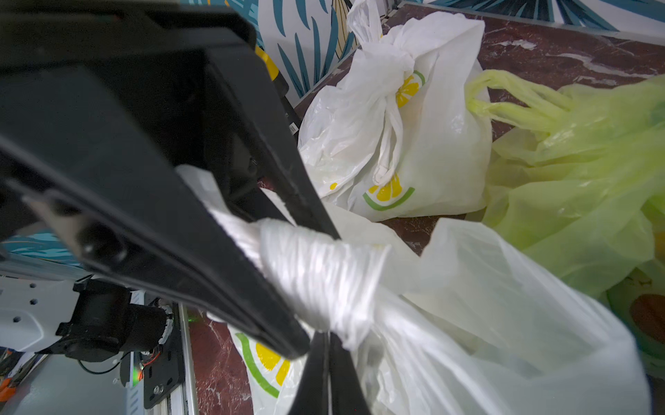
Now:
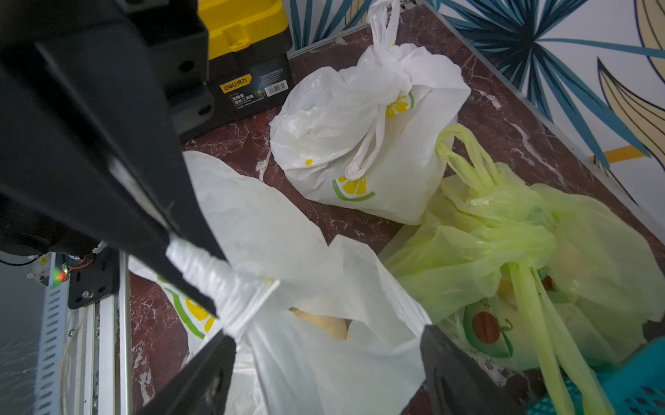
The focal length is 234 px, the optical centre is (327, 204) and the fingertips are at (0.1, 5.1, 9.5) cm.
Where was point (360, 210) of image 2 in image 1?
[405, 216]
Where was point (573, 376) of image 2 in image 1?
out of view
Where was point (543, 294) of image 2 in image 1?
out of view
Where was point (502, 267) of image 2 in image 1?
[645, 210]
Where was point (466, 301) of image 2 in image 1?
[605, 283]
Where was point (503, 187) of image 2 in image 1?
[584, 106]
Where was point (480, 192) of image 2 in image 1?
[553, 129]
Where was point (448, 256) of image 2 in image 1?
[542, 224]
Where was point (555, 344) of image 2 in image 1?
out of view
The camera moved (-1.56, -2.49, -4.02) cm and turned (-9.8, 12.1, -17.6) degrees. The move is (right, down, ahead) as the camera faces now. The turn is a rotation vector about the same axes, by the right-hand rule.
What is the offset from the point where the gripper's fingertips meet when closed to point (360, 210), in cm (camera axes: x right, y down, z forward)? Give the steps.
Same point in image 1: (405, 216)
Lens distortion: small
With the camera's turn undone = (405, 216) rotated by (9.8, -12.1, 17.6) degrees = (353, 191)
Shift in y = 191 − 210 = -19 px
Pixels from centre = 191 − 204 = -13 px
Depth = (focal length × move down − pixels from centre × move ahead) ÷ shift = (234 × (-2.49) − (-13) × (-4.02)) ÷ (-19) = (-582.66 − 52.26) ÷ (-19) = -634.92 ÷ (-19) = 33.4 cm
Right of the camera = (x − centre x) × depth ÷ focal length = (360 − 327) × 33.4 ÷ 234 = 4.7 cm
Down from the camera = (y − centre y) × depth ÷ focal length = (210 − 204) × 33.4 ÷ 234 = 0.9 cm
From the fingertips = (right, down, depth) − fingertips = (4.7, 0.9, 33.4) − (0.1, 5.1, 9.5) = (4.6, -4.2, 23.9) cm
Is that point where the fingertips would close? no
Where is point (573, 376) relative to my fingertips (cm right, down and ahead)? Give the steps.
Same point in image 1: out of view, so can't triangulate
Depth ≈ 16.8 cm
Right of the camera ≈ 17.7 cm
Down from the camera ≈ 11.6 cm
From the fingertips = (right, down, depth) − fingertips = (17.7, 11.6, 16.8) − (0.1, 5.1, 9.5) = (17.6, 6.5, 7.3) cm
Is that point where the fingertips would close? no
